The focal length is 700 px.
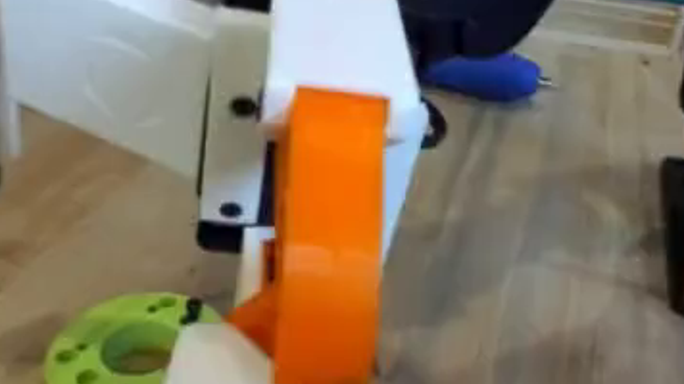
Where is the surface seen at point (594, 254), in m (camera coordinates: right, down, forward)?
(0.172, 0.043, 0.468)

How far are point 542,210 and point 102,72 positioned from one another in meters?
0.358

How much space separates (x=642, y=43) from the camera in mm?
802

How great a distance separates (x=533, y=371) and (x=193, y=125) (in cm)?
23.8

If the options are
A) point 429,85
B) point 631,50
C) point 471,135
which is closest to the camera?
point 471,135

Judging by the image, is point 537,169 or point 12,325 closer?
point 12,325

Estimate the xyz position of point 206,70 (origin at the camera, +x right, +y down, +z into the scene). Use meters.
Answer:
(-0.043, -0.038, 0.226)

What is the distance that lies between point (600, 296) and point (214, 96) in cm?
30.6

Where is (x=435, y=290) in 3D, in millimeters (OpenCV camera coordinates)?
(58, 61, 428)

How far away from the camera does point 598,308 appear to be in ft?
1.383

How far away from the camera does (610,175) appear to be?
1.841ft

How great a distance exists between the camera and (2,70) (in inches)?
10.04

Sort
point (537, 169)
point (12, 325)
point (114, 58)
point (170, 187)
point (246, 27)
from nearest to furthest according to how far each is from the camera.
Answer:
point (246, 27) < point (114, 58) < point (12, 325) < point (170, 187) < point (537, 169)

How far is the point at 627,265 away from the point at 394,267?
158 mm

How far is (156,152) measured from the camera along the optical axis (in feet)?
0.818

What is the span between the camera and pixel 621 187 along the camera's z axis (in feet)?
1.796

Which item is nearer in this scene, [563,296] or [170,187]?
[563,296]

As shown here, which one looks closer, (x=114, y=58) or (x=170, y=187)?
(x=114, y=58)

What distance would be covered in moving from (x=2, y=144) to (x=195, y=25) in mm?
102

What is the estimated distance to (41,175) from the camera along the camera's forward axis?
51.3 centimetres

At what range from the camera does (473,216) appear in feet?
1.643

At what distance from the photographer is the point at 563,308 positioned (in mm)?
420

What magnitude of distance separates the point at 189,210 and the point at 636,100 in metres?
0.460
